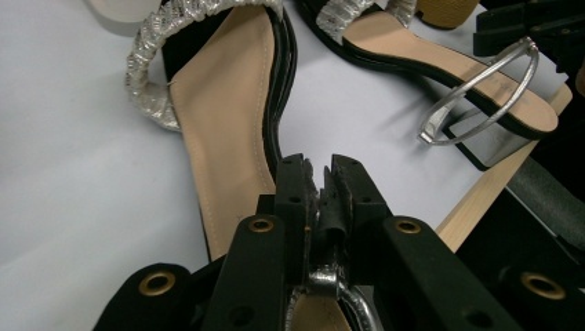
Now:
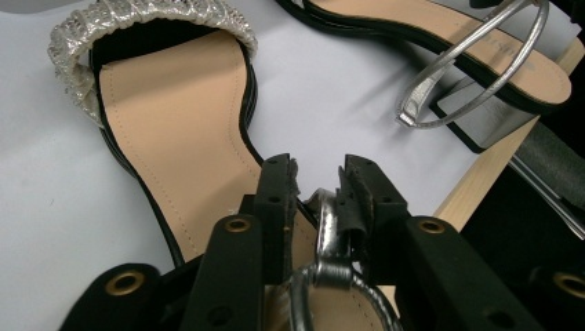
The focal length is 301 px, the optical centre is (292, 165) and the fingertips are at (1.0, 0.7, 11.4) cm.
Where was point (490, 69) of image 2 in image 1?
[493, 102]
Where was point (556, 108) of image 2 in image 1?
[547, 138]
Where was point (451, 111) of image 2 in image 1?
[461, 133]
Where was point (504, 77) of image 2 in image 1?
[505, 108]
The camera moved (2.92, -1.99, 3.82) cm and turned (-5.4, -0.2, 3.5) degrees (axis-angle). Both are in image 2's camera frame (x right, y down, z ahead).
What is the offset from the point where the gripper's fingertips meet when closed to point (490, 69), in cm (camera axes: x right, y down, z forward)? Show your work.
Match in image 1: (493, 102)
Lens distortion: small, but the parallax is too slight for a reliable depth
Depth by eye ~ 17.5 cm
Right of the camera ~ 11.7 cm
Down from the camera ~ -5.7 cm
Offset = (right, down, depth) - fingertips = (11.7, -5.7, 17.5) - (1.0, 0.7, 11.4) = (10.7, -6.4, 6.1) cm
Between the fingers? no
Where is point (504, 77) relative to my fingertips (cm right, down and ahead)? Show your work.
Match in image 1: (505, 108)
Lens distortion: small
Without the rotation = (505, 108) rotated by (5.4, 0.2, -3.5) degrees = (507, 64)
Parallax in y = 64 - 77 = -13 px
Pixels from centre = 64 - 165 = -101 px
Depth = (focal length * move down - pixels from centre * move ahead) / parallax = (301 * (-1.99) - (-101) * 3.82) / (-13) = (-598.99 - (-385.82)) / (-13) = -213.17 / (-13) = 16.4 cm
Right of the camera ~ 11.7 cm
Down from the camera ~ -4.9 cm
Offset = (right, down, depth) - fingertips = (11.7, -4.9, 16.4) - (1.0, 0.7, 11.4) = (10.7, -5.6, 5.0) cm
Between the fingers? no
